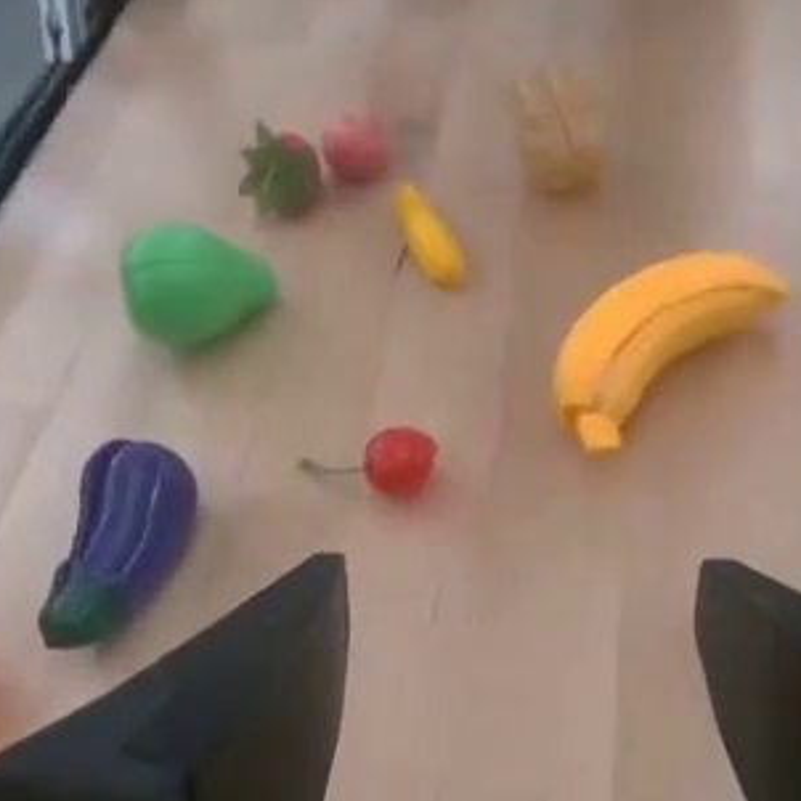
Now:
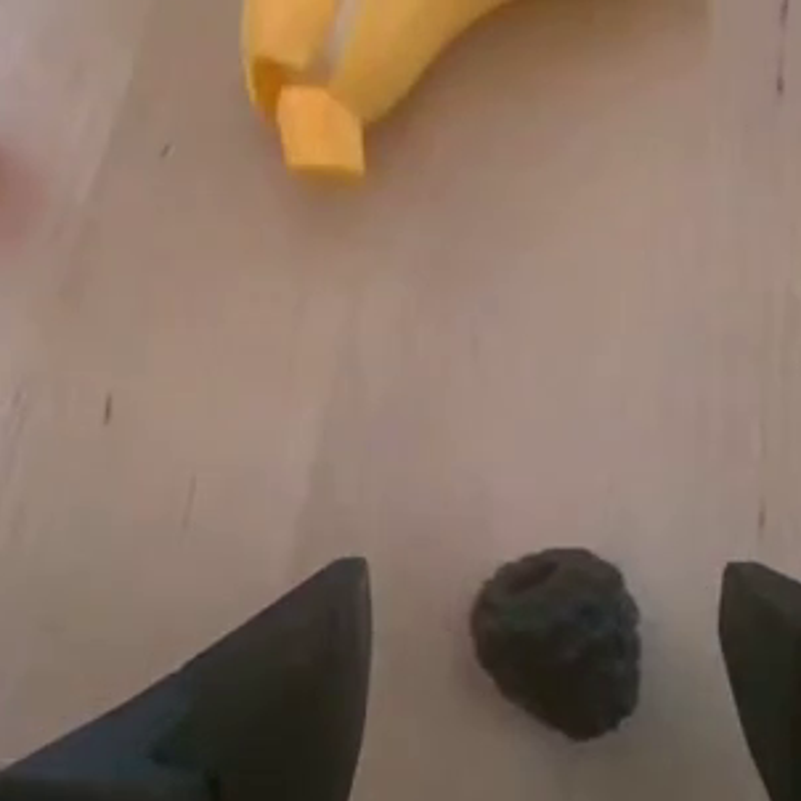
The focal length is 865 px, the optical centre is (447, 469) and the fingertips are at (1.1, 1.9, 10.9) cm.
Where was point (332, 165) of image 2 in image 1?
[608, 445]
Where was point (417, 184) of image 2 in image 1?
[646, 449]
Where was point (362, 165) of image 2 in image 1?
[619, 444]
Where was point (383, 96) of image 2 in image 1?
[624, 411]
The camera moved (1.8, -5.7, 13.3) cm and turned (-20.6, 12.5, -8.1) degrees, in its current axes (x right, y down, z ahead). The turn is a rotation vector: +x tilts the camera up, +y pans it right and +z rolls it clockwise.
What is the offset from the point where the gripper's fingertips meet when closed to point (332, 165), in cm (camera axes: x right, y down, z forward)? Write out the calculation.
Match in image 1: (608, 445)
Lens distortion: small
Without the rotation = (608, 445) rotated by (20.6, -12.5, 8.1) degrees = (446, 131)
Parallax in x = 446 - 332 = 114 px
Pixels from centre = 446 - 447 = -1 px
Depth = (focal length × move right - pixels from centre × move ahead) / parallax = (865 × 1.8 - (-1) × 13.3) / 114 = (1557 - (-13.3)) / 114 = 1570.3 / 114 = 13.8 cm
Right of the camera = (x - centre x) × depth / focal length = (332 - 447) × 13.8 / 865 = -1.8 cm
Down from the camera = (y - centre y) × depth / focal length = (165 - 469) × 13.8 / 865 = -4.8 cm
Offset = (right, down, depth) - fingertips = (-1.8, -4.8, 13.8) - (1.1, 1.9, 10.9) = (-2.9, -6.7, 2.9) cm
Between the fingers? no
